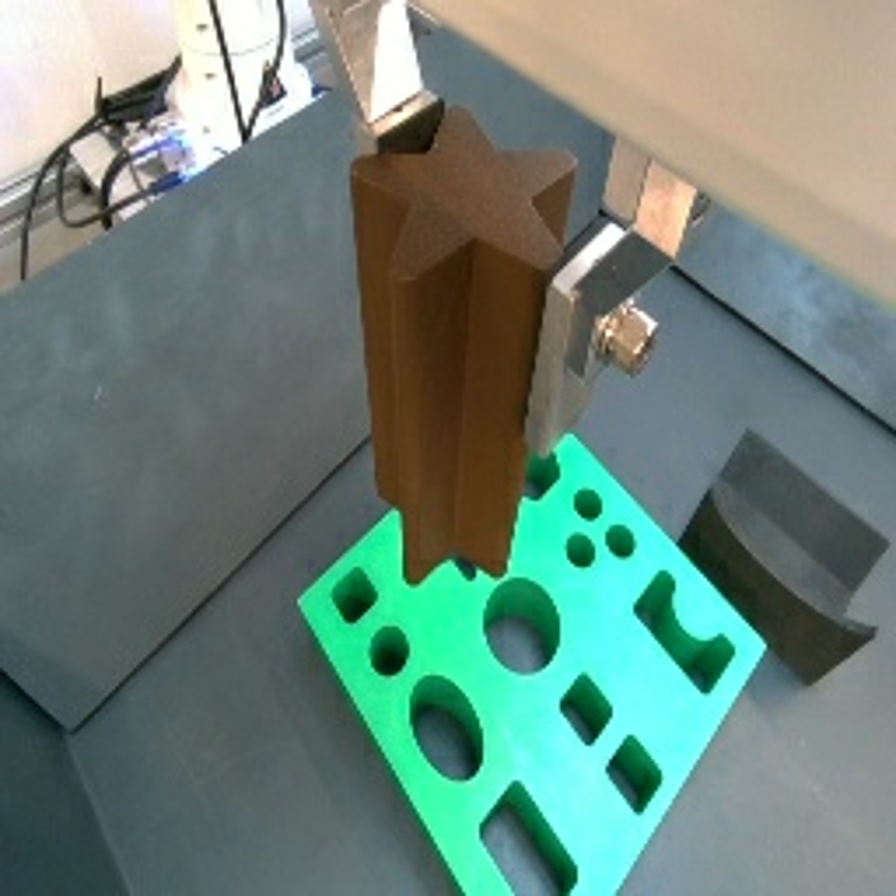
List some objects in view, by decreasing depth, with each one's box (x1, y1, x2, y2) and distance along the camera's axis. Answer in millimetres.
dark gray curved block: [682, 430, 889, 682], 445 mm
green board with holes: [301, 438, 763, 896], 344 mm

